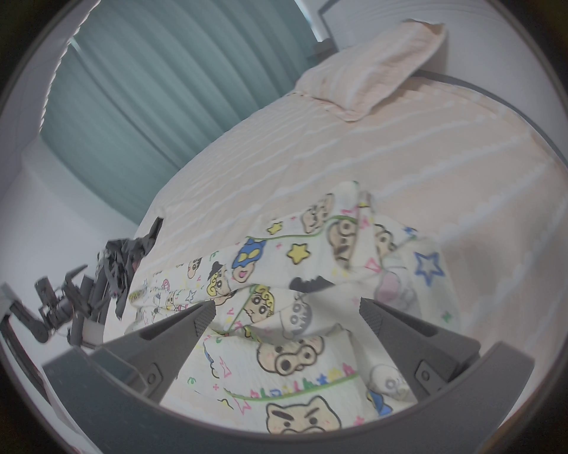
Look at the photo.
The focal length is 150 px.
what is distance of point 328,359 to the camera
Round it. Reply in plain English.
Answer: 9 cm.
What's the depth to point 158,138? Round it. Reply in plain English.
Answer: About 114 cm.
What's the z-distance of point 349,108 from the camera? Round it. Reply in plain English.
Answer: Around 29 cm.
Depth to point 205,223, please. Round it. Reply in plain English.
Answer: Looks like 32 cm.
